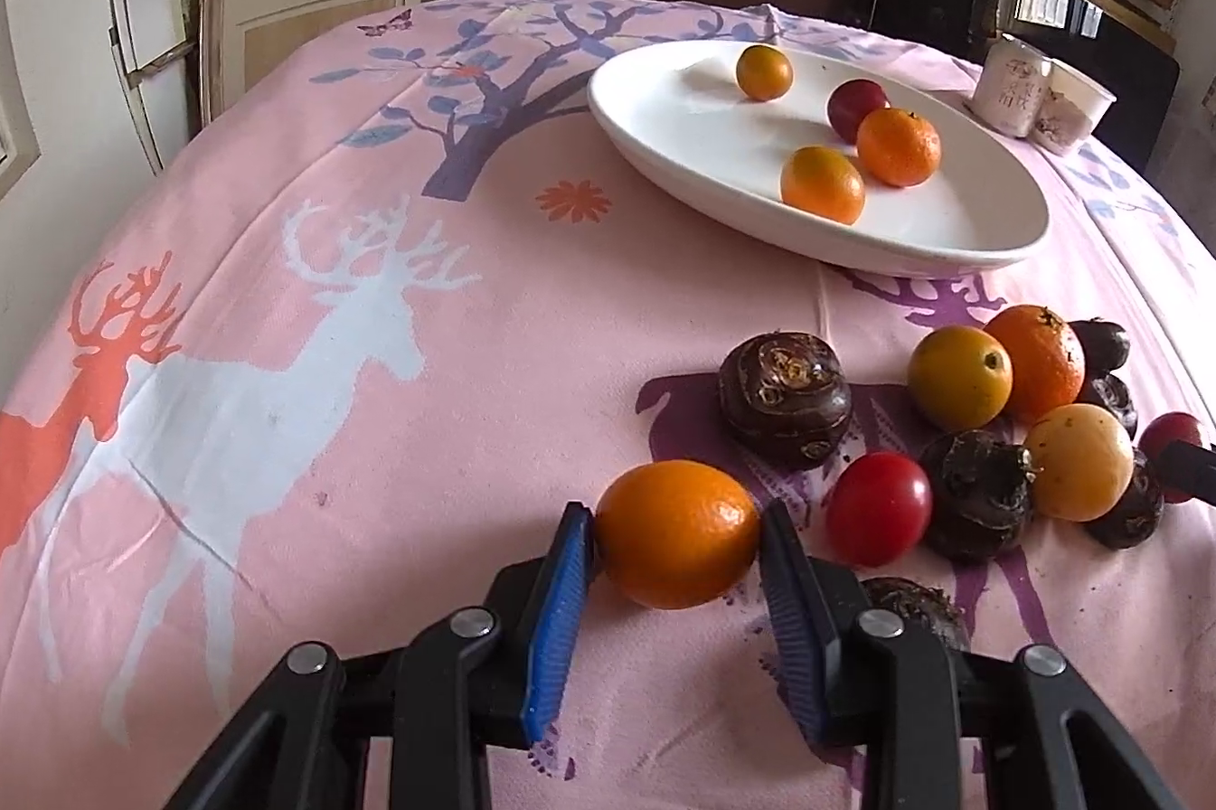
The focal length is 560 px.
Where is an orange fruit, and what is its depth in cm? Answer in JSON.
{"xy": [679, 527], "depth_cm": 11.0}
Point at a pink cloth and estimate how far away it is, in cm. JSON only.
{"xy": [438, 315], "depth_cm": 18.3}
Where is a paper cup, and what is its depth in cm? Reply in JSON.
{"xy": [1076, 102], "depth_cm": 36.1}
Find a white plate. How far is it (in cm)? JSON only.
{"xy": [673, 110], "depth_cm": 29.5}
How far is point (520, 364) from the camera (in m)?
0.174
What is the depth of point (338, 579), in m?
0.121
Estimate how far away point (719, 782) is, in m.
0.104
